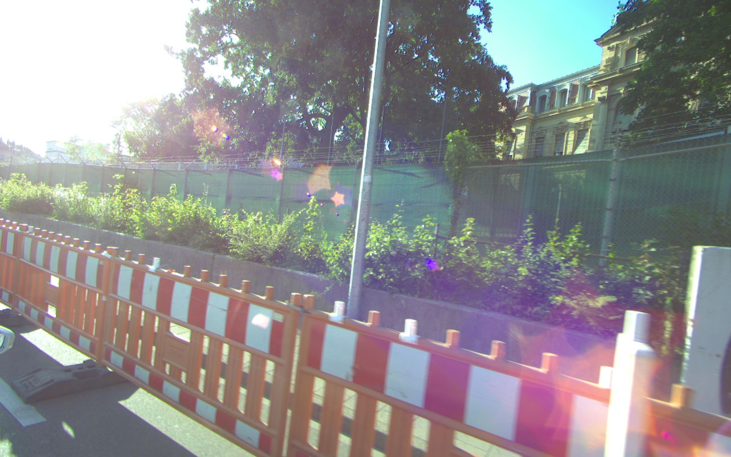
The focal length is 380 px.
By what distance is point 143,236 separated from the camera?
828 cm

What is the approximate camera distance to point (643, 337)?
376 cm

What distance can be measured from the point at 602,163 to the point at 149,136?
242 feet

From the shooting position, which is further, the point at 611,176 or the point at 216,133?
the point at 216,133

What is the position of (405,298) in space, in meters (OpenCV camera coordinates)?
(0.50, 0.75, 4.91)

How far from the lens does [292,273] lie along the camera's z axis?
5.94 metres

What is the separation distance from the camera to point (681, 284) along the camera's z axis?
404 centimetres

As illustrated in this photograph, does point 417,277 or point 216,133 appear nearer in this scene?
point 417,277

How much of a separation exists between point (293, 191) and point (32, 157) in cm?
2239

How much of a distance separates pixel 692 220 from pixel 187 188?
12.7 m

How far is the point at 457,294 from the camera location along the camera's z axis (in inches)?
196

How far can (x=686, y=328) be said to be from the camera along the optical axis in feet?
11.4

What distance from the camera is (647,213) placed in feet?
16.9

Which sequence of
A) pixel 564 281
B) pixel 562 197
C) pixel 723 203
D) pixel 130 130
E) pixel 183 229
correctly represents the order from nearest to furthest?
pixel 564 281 → pixel 723 203 → pixel 562 197 → pixel 183 229 → pixel 130 130

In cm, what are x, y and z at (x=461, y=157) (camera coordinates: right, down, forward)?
(171, -141, 680)

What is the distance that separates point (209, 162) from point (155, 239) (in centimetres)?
1568

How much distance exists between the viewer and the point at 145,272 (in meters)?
7.96

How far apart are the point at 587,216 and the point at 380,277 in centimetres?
326

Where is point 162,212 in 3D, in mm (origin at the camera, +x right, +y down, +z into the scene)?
(-4744, -581, 8707)

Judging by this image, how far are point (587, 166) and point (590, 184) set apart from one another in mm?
271

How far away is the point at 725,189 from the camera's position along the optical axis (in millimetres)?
4769

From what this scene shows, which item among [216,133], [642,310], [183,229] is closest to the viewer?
[642,310]
